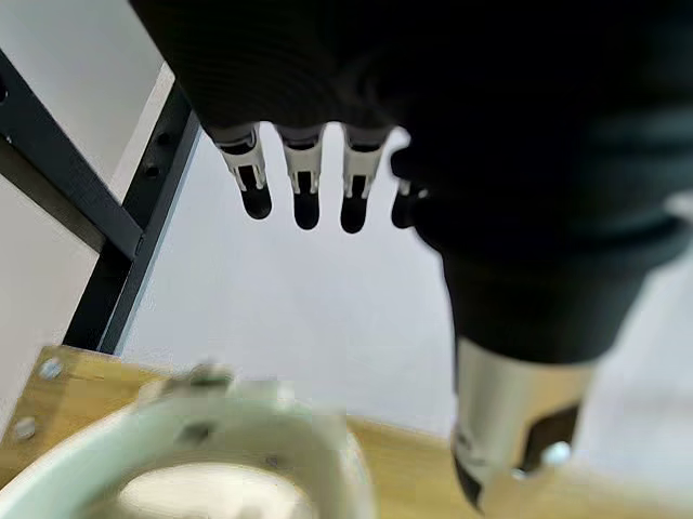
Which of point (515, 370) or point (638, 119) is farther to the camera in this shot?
point (515, 370)

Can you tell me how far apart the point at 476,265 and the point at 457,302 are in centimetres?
1.3

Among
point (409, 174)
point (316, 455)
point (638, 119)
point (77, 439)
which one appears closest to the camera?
point (638, 119)

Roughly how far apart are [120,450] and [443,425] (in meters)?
0.170

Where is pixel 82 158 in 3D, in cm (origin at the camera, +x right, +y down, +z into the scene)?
(-10.3, -4.6, 12.7)

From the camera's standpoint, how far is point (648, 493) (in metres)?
0.162

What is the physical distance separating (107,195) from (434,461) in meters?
0.191

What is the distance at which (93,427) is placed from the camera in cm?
13.2

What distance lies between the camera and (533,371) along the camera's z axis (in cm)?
6.5

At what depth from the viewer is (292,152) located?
149 millimetres

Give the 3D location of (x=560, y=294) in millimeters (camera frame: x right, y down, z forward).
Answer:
(31, 2, 51)

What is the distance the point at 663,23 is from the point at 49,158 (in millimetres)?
148

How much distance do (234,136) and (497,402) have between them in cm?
10.7

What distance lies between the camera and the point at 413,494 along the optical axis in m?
0.151

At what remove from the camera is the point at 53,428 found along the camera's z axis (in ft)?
0.441

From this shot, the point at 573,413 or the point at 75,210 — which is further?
the point at 75,210

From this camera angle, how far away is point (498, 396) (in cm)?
7.5

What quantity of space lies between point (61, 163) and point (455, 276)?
0.133 meters

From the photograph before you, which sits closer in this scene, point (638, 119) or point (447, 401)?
point (638, 119)

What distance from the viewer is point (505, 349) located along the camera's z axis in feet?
0.211

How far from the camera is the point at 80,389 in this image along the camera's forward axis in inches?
5.61

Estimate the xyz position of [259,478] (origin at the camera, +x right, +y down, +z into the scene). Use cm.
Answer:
(-3.7, 7.8, 13.4)

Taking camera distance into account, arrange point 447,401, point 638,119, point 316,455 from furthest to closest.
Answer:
point 447,401 > point 316,455 > point 638,119
